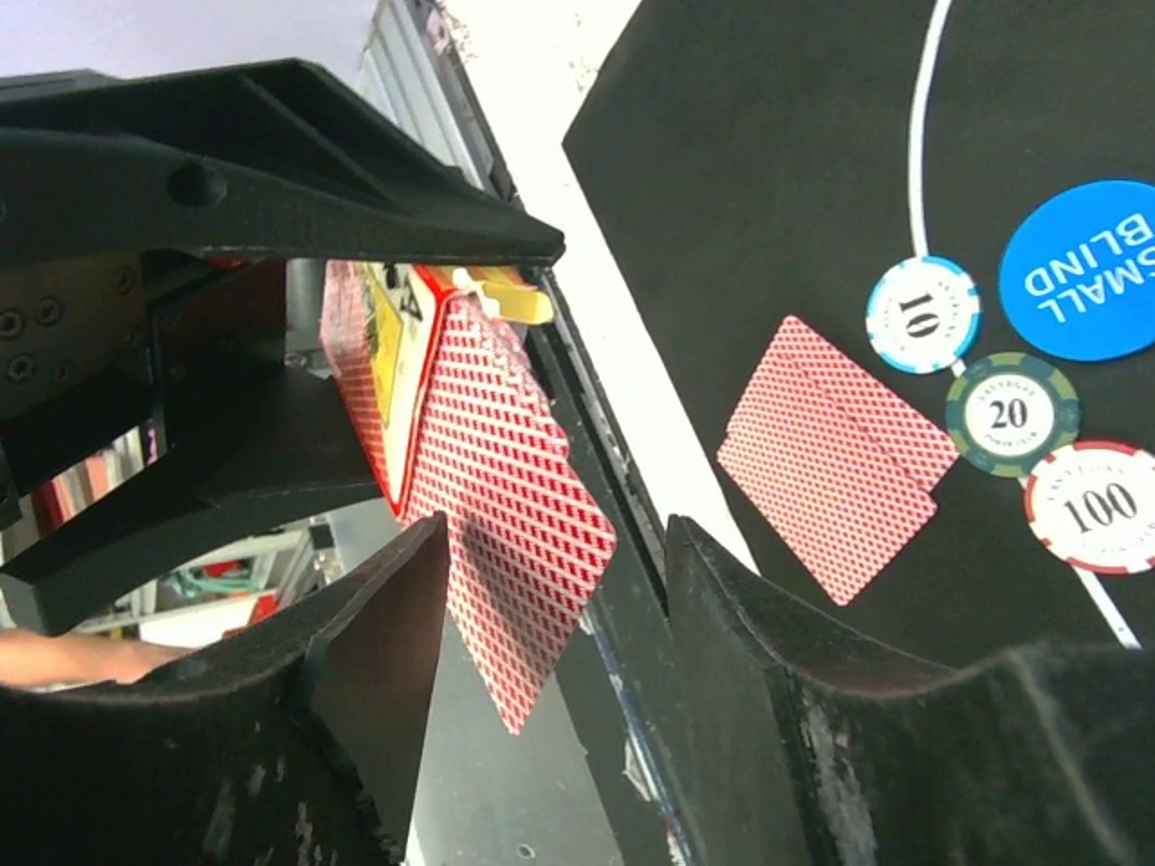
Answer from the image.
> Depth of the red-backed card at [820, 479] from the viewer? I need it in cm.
Approximately 28.7 centimeters
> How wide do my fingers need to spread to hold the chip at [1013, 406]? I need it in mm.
Approximately 38 millimeters
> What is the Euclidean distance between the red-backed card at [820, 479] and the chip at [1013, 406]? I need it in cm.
Approximately 8.0 centimeters
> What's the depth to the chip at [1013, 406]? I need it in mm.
Approximately 223 millimeters
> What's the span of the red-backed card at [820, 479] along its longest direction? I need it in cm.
Approximately 9.2 centimeters
